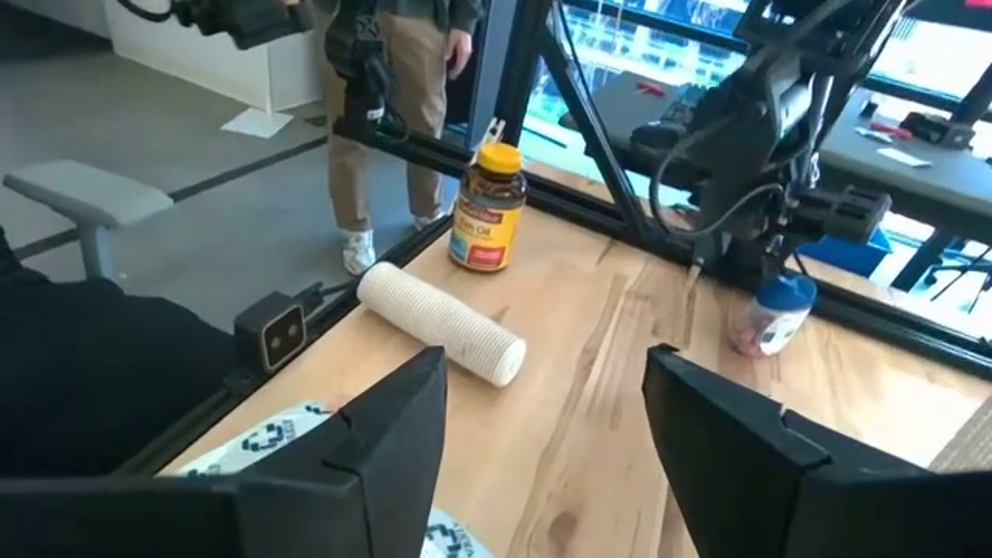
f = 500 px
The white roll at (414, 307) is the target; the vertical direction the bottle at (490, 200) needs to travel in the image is down.
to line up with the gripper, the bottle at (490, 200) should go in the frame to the right.
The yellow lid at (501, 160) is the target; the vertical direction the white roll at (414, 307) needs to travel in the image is up.
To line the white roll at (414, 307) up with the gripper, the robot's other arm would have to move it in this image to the right.
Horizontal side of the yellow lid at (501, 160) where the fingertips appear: right
